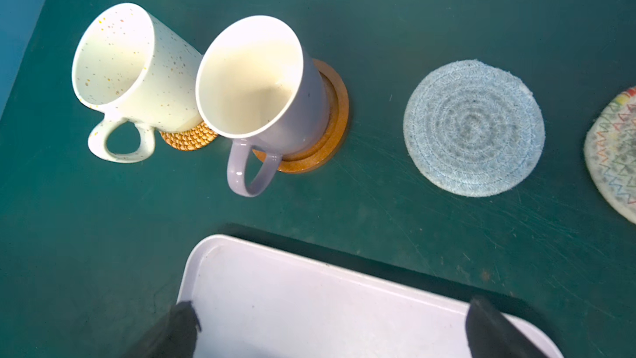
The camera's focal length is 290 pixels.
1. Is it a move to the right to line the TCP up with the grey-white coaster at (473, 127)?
yes
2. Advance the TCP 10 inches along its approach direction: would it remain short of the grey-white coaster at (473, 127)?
no
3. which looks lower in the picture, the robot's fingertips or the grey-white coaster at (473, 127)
the robot's fingertips
